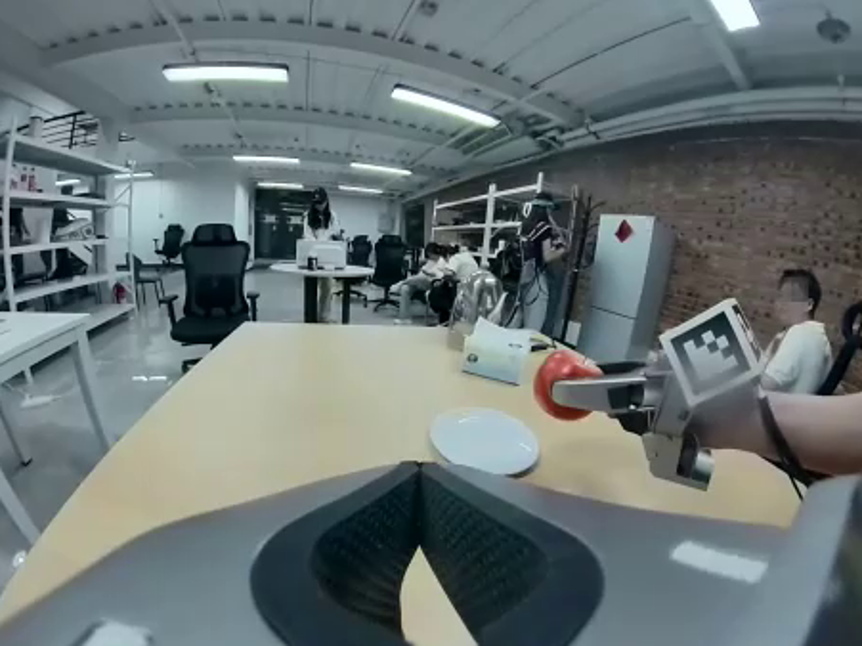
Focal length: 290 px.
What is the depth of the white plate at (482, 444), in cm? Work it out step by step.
True size ≈ 14.9 cm
Edges: (433, 426), (538, 454)
Size in pixels = √((538 − 433)² + (454 − 426)²) = 109 px
Distance = focal length × true size / size in pixels = 290 × 14.9 / 109 = 39.6 cm
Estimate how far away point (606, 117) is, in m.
2.487
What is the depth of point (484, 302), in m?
0.727
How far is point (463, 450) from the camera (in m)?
0.354
